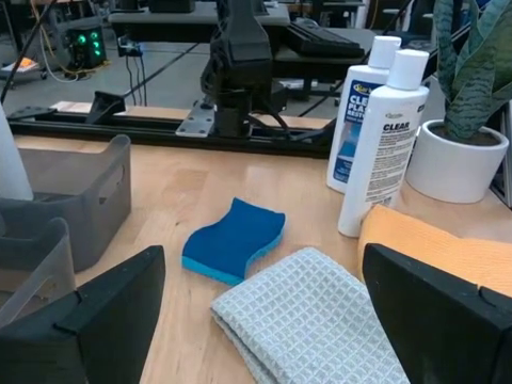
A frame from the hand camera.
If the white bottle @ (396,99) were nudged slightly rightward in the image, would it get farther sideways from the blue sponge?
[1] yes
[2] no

1

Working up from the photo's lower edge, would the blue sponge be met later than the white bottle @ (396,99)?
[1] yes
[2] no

2

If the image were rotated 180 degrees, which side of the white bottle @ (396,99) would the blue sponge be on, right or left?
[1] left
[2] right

2

